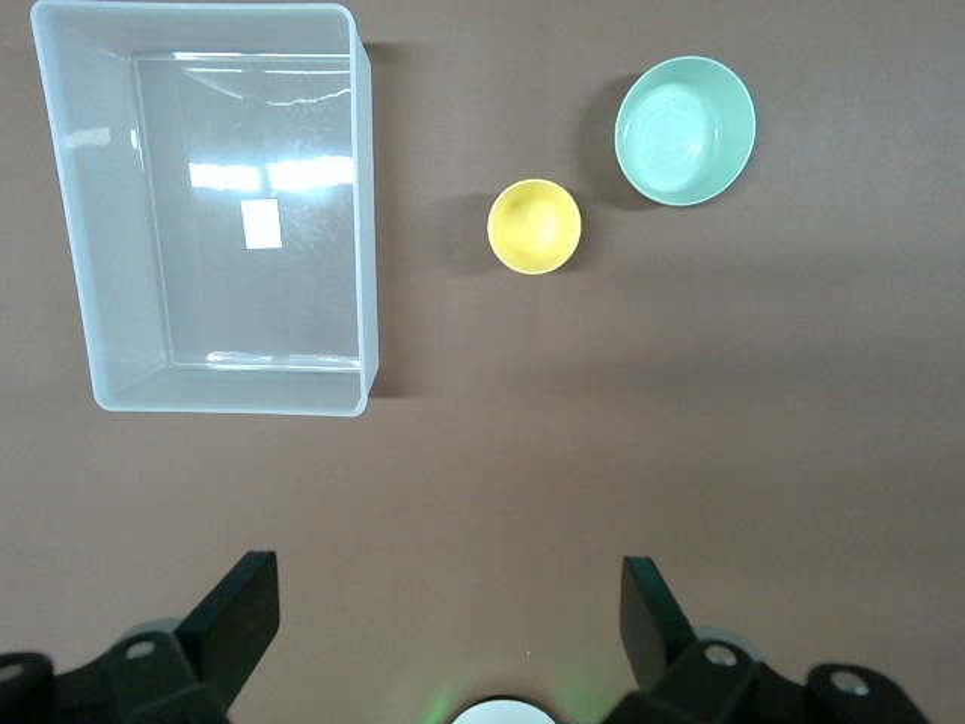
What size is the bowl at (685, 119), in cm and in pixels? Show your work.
Physical size ≈ 12.1 cm
Edge pixels: (636, 82), (733, 179)
Size in pixels = √((733 - 636)² + (179 - 82)²) = 137 px
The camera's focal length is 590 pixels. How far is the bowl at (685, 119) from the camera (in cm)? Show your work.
Depth = focal length · physical size / size in pixels = 590 · 12.1 / 137 = 52.1 cm
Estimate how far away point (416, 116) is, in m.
0.537
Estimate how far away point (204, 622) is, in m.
0.116
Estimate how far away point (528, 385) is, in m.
0.601
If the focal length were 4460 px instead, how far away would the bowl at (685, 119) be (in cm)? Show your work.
Depth = focal length · physical size / size in pixels = 4460 · 12.1 / 137 = 393.9 cm
